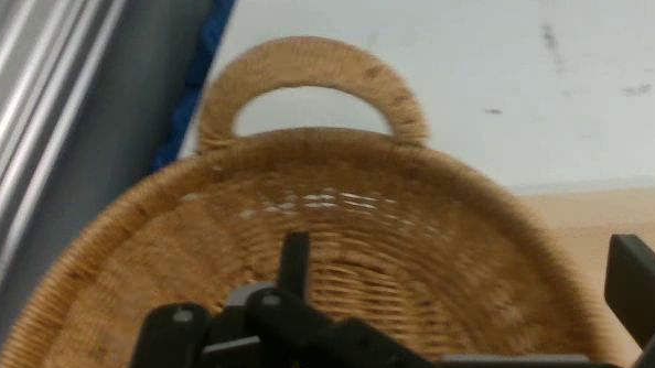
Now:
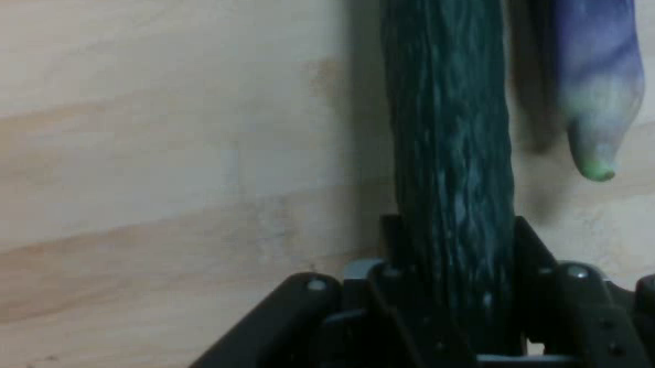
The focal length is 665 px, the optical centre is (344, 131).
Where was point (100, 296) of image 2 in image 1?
out of view
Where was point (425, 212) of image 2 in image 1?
out of view
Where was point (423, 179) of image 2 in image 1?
out of view
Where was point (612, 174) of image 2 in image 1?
out of view
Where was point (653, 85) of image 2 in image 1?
out of view
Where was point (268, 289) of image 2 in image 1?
out of view
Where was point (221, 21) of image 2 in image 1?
out of view
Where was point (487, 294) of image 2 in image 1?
out of view
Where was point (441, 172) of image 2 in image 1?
out of view
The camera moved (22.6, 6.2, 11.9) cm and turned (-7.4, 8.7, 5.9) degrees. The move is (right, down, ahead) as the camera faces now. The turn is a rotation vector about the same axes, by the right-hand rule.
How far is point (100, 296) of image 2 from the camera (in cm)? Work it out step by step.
Same point in image 1: out of view, so can't triangulate
Estimated depth ≈ 22.1 cm
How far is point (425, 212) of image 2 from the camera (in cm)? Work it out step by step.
Same point in image 1: out of view, so can't triangulate
Estimated depth ≈ 15.6 cm
